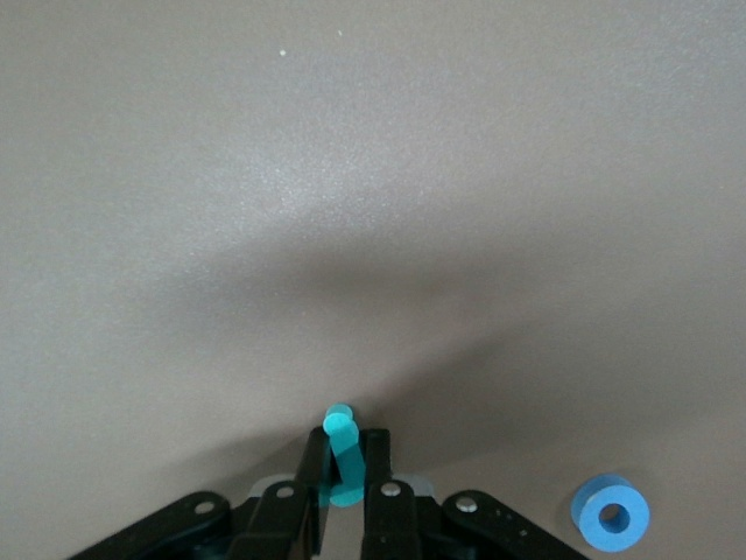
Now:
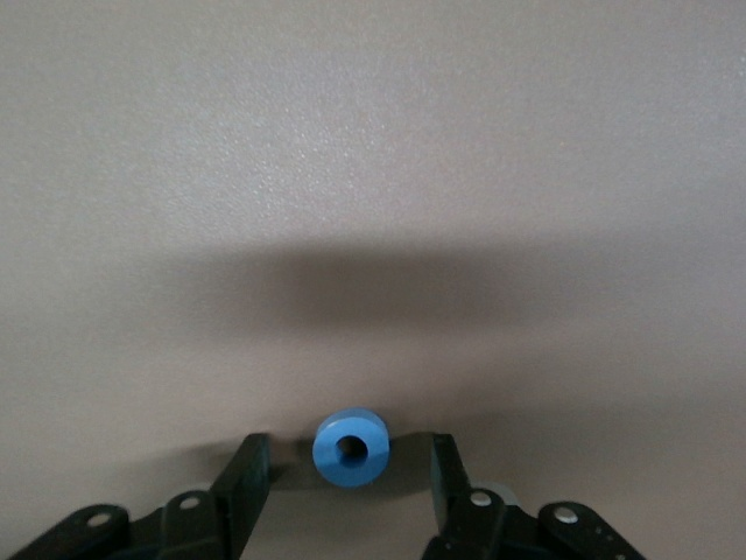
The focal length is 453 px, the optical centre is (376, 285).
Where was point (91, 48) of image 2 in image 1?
[296, 238]
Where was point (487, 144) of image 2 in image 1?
[657, 209]
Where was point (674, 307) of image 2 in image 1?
out of view
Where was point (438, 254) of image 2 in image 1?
[639, 320]
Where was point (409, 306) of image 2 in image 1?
[625, 372]
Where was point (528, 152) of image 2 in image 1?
[695, 205]
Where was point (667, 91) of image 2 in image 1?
out of view
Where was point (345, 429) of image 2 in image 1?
[603, 501]
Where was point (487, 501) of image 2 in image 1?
on the gripper
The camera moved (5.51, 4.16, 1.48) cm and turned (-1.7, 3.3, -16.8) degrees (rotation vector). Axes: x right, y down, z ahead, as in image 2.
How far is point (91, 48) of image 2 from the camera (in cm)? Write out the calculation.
Match in image 1: (296, 238)
Lens distortion: small
Without the rotation = (296, 238) rotated by (1.7, -3.3, 16.8) degrees = (288, 199)
Shift in x = 288 − 91 = 197 px
Pixels from centre = 288 − 376 = -88 px
Depth = (focal length × move right − pixels from centre × move ahead) / shift = (453 × 5.51 − (-88) × 1.48) / 197 = (2496.03 − (-130.24)) / 197 = 2626.27 / 197 = 13.3 cm
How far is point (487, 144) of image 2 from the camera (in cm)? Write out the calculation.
Match in image 1: (657, 209)
Lens distortion: small
Without the rotation = (657, 209) rotated by (1.7, -3.3, 16.8) degrees = (634, 276)
Shift in x = 634 − 487 = 147 px
Pixels from centre = 634 − 376 = 258 px
Depth = (focal length × move right − pixels from centre × move ahead) / shift = (453 × 5.51 − 258 × 1.48) / 147 = (2496.03 − 381.84) / 147 = 2114.19 / 147 = 14.4 cm
